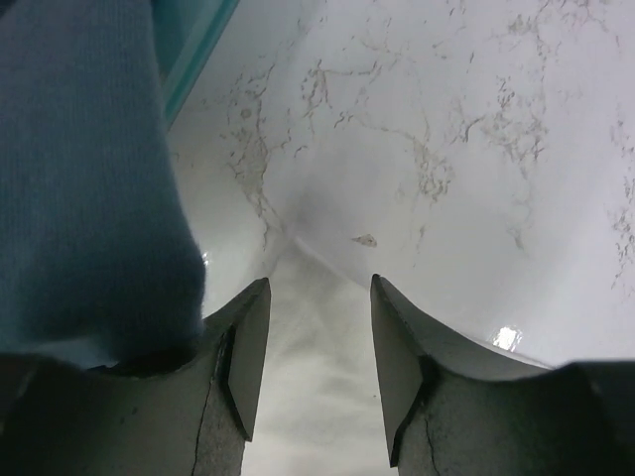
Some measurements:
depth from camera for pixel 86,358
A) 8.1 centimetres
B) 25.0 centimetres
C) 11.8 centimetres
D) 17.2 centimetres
A
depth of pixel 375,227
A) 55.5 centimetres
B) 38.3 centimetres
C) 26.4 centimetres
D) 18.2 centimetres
D
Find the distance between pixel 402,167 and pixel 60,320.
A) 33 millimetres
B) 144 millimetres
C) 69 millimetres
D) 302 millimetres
B
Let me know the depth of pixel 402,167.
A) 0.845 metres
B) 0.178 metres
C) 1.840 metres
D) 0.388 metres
B
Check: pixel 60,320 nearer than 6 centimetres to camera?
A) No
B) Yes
A
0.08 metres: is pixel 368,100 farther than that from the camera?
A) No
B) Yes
B
